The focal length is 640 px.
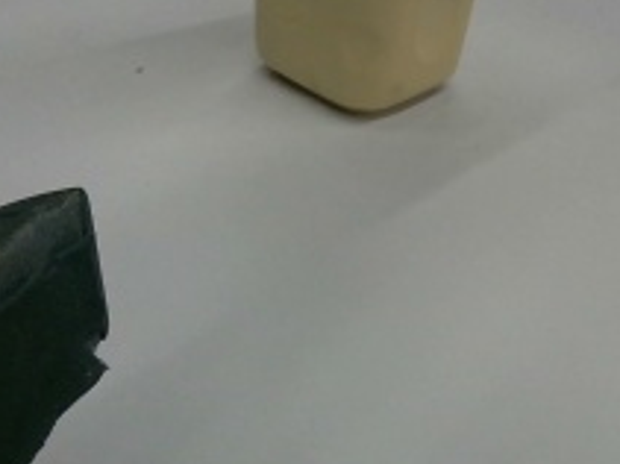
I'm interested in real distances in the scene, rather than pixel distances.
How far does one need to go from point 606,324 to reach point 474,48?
0.222 m

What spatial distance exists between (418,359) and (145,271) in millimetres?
89

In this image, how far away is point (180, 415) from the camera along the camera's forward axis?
0.164m

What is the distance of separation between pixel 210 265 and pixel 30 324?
133 mm

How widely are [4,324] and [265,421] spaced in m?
0.103

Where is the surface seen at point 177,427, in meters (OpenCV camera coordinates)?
(-0.032, 0.048, 0.161)

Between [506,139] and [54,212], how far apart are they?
24.8cm

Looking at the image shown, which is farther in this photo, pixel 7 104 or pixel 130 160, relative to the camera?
pixel 7 104

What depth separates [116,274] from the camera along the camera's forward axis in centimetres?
20.2

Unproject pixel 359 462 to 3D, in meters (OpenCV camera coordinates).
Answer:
(0.013, 0.057, 0.156)

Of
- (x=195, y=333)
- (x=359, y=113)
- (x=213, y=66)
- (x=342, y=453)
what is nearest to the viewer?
(x=342, y=453)

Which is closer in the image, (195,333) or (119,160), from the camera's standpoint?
(195,333)

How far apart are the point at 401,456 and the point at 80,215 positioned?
108 millimetres

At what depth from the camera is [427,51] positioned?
284mm

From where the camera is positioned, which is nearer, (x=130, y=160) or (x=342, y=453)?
(x=342, y=453)

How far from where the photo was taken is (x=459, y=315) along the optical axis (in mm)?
199

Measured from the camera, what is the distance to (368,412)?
0.552 feet

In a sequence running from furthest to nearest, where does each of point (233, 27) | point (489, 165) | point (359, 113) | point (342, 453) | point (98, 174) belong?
point (233, 27), point (359, 113), point (489, 165), point (98, 174), point (342, 453)

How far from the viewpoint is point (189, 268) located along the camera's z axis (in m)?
0.207

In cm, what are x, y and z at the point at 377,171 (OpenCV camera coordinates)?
(2.8, -2.4, 25.9)

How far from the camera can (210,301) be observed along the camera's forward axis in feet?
0.642

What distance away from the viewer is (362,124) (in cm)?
28.8

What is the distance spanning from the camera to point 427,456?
15.9 centimetres
